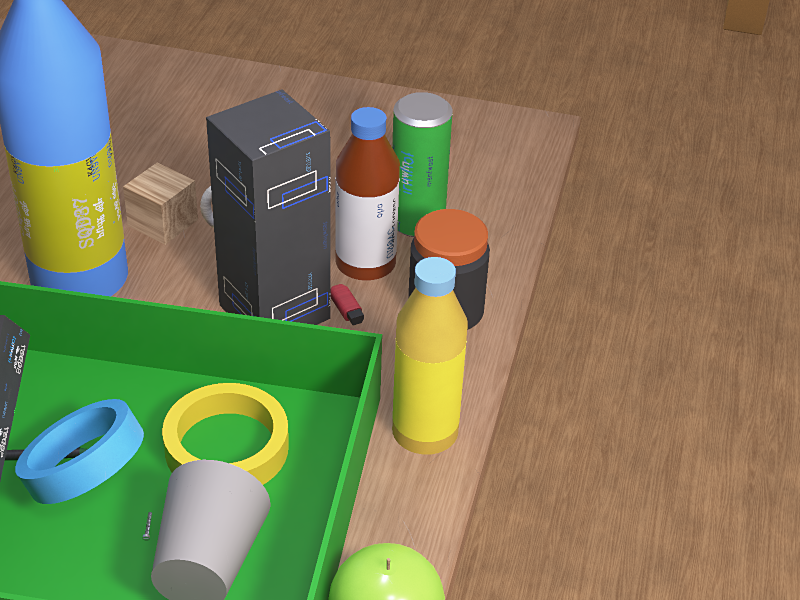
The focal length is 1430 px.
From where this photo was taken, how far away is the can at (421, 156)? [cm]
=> 129.0
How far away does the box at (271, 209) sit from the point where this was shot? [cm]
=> 114.5
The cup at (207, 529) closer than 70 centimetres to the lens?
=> No
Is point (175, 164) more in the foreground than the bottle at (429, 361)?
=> No
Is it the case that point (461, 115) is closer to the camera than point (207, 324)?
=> No
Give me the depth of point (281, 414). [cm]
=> 114.7
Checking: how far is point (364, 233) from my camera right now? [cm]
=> 127.4
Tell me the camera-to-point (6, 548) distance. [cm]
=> 106.9
